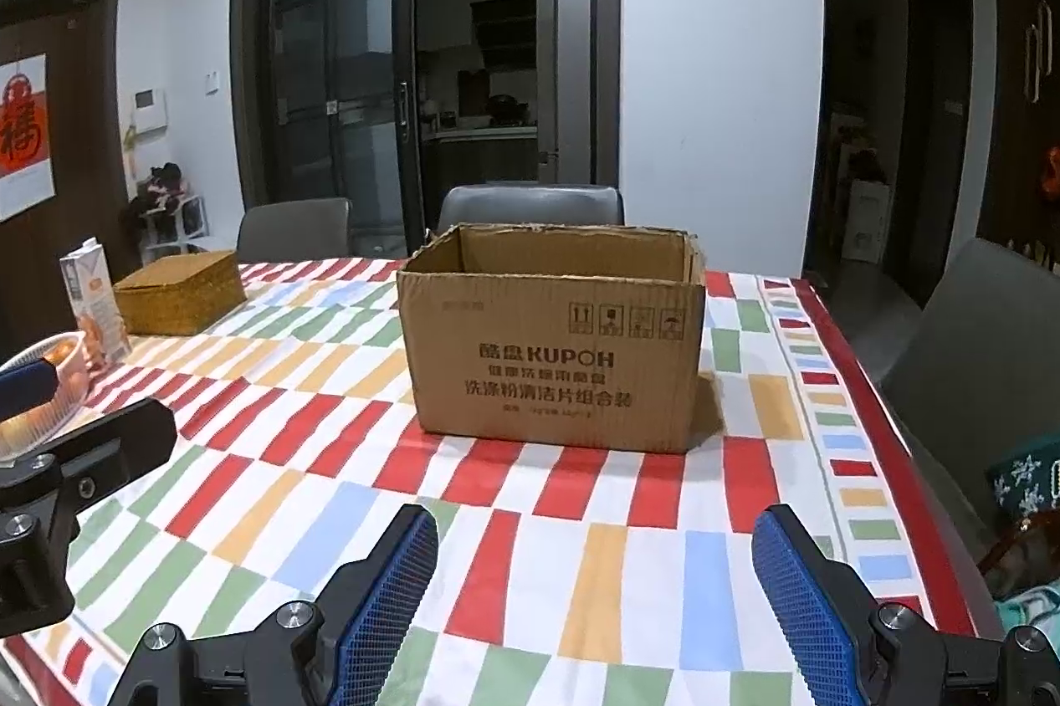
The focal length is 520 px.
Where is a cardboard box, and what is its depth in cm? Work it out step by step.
Pixel: (538, 334)
Edges: (402, 323), (699, 343)
Apparent size = sqrt((699 - 402)^2 + (343 - 323)^2) = 298 px
True size: about 22.8 cm
Distance from the camera = focal length * true size / apparent size = 520 * 22.8 / 298 = 39.8 cm
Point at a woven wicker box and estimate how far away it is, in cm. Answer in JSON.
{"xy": [176, 296], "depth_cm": 60.2}
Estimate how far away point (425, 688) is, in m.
0.238
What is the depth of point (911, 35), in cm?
235.8
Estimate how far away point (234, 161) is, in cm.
163.8
